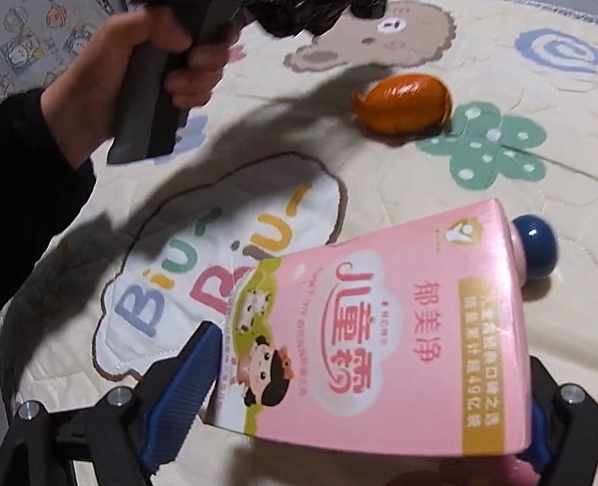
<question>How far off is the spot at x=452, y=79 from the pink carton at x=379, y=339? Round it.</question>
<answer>27 centimetres</answer>
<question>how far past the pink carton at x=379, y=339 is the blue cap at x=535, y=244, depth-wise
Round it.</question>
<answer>5 centimetres</answer>
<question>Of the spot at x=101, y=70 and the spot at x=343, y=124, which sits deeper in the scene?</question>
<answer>The spot at x=343, y=124</answer>
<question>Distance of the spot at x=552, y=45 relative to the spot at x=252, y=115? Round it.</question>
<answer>33 centimetres</answer>
